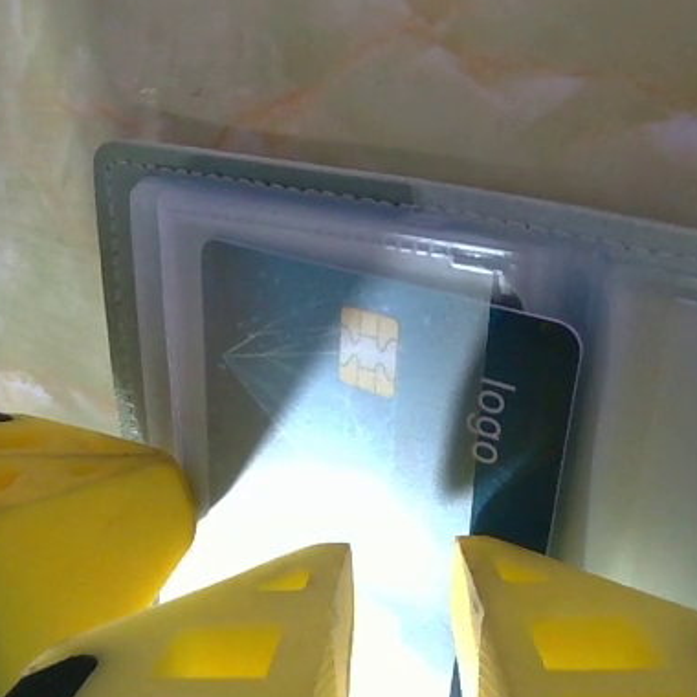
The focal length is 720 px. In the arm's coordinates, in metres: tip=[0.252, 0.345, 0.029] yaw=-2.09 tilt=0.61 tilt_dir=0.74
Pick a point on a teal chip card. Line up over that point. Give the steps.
Teal chip card: at (525, 404)
Where the gripper would land: (427, 552)
Error right in the image ≈ 0.013 m
Error up in the image ≈ 0.025 m
Image right, in the arm's axes = (cos(yaw), sin(yaw)) = (cos(-2.09), sin(-2.09)) = (-0.496, -0.868)
Image up, in the arm's axes = (-sin(yaw), cos(yaw)) = (0.868, -0.496)
Move = error right * image right + error up * image up = 0.013 * (-0.496, -0.868) + 0.025 * (0.868, -0.496) = (0.015, -0.024) m
New position = tip + move = (0.252, 0.345) + (0.015, -0.024) = (0.267, 0.321) m
Distance to move = sqrt(0.015^2 + (-0.024)^2) = 0.028 m
Lined up already (within 0.02 m)? 0.028 >= 0.02, so no
